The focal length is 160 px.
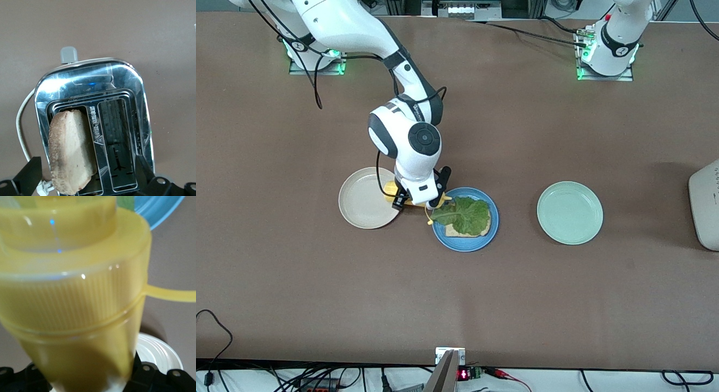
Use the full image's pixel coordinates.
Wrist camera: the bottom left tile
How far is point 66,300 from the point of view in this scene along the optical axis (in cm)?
11.0

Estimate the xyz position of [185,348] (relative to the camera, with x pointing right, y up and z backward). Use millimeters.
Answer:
(139, -87, -239)

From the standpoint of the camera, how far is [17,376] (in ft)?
0.36

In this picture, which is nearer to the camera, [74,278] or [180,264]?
[74,278]

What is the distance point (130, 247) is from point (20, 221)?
10.1 centimetres

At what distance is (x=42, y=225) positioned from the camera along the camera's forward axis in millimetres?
135

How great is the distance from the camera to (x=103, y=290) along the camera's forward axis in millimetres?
122

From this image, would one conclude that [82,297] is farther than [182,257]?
No

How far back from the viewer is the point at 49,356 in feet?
0.37

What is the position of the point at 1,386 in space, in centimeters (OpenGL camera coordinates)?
(-5.8, -5.5, -9.8)

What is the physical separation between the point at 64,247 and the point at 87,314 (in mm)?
65

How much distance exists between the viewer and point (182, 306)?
209 mm

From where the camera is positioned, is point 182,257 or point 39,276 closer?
point 39,276

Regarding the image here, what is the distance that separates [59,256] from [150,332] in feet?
0.54

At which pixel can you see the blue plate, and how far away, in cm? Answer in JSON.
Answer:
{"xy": [161, 212], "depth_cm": 14.5}

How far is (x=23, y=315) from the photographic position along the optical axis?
115 millimetres

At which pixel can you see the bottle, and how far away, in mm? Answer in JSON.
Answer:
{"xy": [70, 298], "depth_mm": 111}

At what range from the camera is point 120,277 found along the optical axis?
0.427 feet

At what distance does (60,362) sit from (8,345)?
14.1cm
